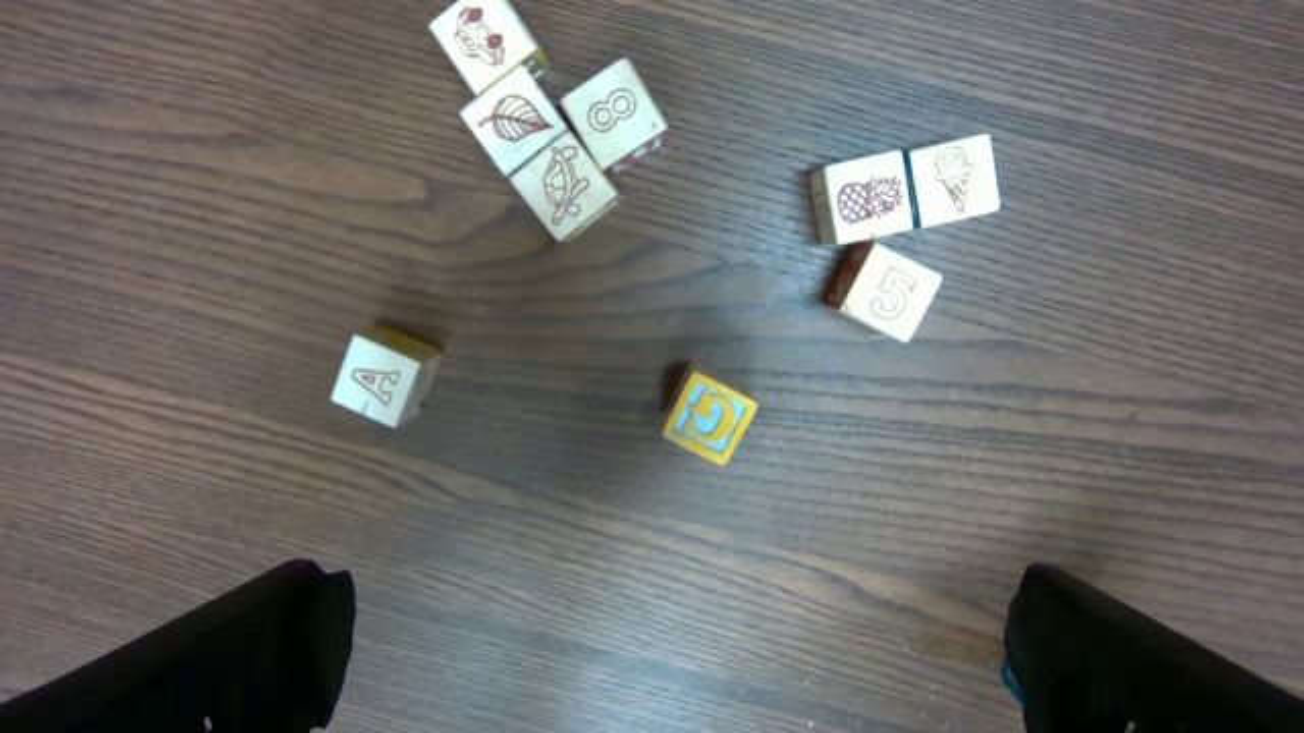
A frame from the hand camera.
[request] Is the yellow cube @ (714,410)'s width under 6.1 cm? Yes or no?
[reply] yes
